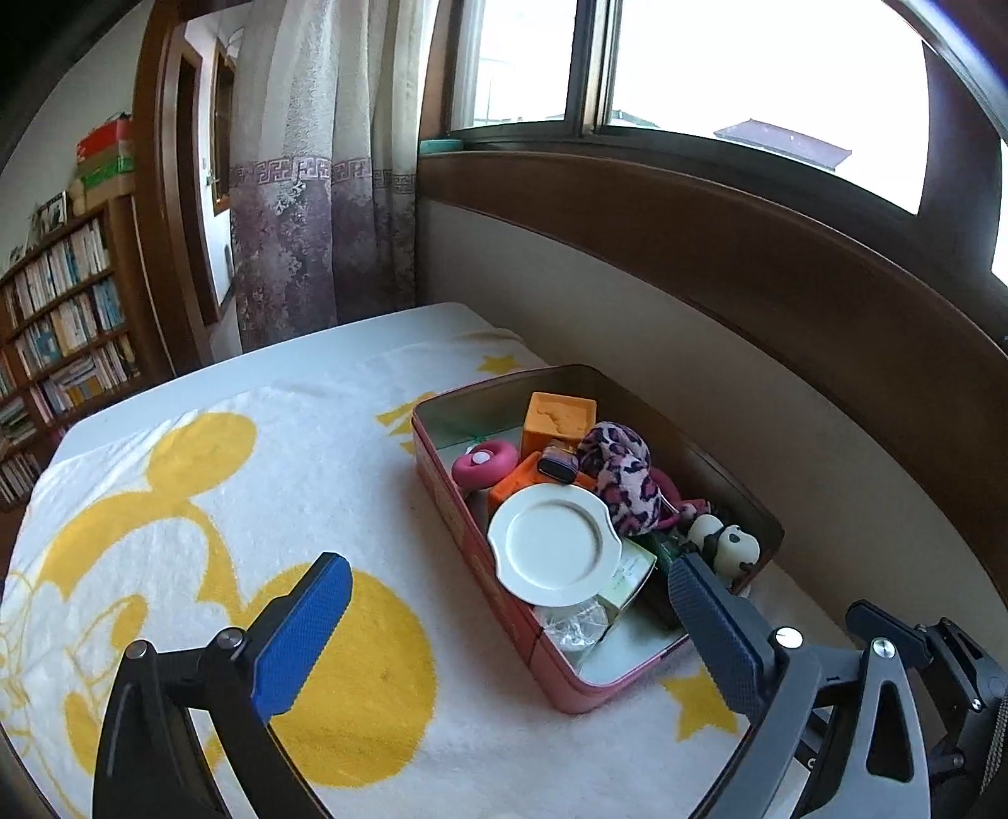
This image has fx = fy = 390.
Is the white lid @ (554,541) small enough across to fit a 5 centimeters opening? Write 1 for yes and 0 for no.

0

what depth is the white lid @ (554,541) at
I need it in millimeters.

188 millimeters

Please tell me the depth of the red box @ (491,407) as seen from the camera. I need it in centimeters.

34 centimeters

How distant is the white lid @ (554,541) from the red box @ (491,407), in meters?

0.18 meters

